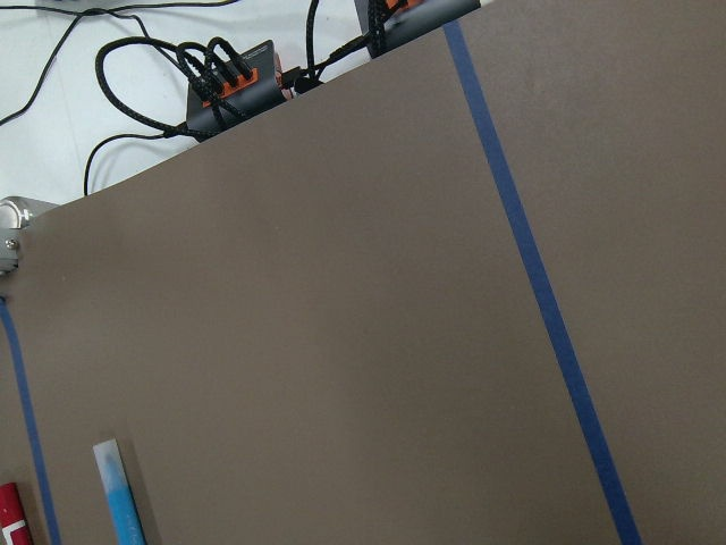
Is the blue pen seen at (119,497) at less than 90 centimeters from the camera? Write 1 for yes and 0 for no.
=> 1
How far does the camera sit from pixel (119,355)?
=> 39.3 centimeters, roughly.
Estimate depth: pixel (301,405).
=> Looks like 34.6 centimeters.
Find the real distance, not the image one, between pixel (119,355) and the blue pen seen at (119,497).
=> They're about 10.1 centimeters apart.
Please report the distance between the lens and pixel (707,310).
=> Its depth is about 27.7 centimeters.
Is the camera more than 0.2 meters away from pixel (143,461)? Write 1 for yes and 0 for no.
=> 1
